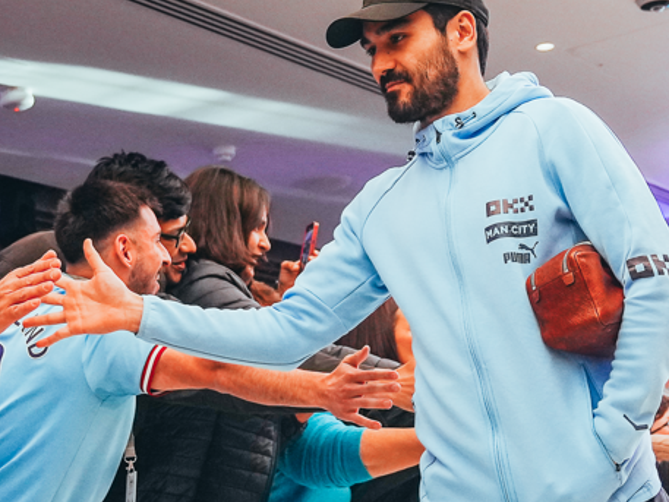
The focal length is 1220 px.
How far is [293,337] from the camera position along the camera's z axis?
2.08 m

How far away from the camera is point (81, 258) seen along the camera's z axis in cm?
278

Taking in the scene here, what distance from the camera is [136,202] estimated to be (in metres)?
2.75

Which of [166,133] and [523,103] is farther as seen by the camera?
[166,133]

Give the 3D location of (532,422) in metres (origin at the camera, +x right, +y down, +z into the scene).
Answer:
(0.29, 0.25, 1.76)

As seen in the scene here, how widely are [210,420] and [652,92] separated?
472 centimetres

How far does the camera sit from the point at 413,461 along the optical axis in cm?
295

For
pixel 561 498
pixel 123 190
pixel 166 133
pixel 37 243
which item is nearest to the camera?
pixel 561 498

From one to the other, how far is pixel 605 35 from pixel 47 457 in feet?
14.6

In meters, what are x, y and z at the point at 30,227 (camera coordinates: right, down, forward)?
(-1.94, -0.15, 8.13)

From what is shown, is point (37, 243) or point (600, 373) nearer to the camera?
point (600, 373)

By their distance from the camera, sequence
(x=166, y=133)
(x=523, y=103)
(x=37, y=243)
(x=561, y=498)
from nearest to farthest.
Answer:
(x=561, y=498), (x=523, y=103), (x=37, y=243), (x=166, y=133)

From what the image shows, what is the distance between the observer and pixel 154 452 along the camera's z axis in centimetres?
290

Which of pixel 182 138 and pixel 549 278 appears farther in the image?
pixel 182 138

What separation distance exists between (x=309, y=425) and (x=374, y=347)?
59 cm

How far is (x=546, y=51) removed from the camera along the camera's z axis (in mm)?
6310

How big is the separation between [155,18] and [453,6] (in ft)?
13.2

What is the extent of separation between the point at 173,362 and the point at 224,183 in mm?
974

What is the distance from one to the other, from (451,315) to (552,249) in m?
0.19

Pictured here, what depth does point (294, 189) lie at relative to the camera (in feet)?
28.4

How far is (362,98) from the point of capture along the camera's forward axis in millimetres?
7011

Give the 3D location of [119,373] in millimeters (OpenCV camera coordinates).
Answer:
(-400, 231, 2354)

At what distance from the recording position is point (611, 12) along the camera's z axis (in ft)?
19.2
